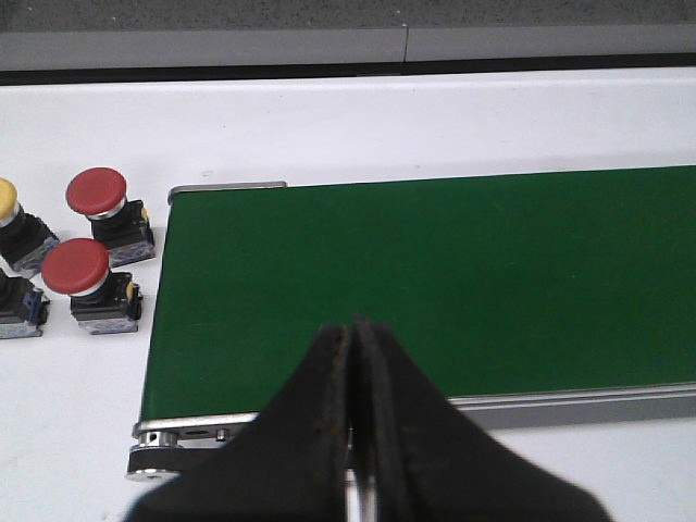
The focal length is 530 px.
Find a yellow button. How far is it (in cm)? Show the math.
Location: (8, 193)
Edges: (8, 182), (8, 215)
Span in the image = 215 - 182 = 33 px
Physical span ~ 2.3 cm
Distance from the camera = focal length * physical span / span in the image = 530 * 2.3 / 33 = 36.9 cm
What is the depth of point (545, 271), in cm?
32.5
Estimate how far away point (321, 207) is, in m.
0.351
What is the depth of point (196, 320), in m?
0.307
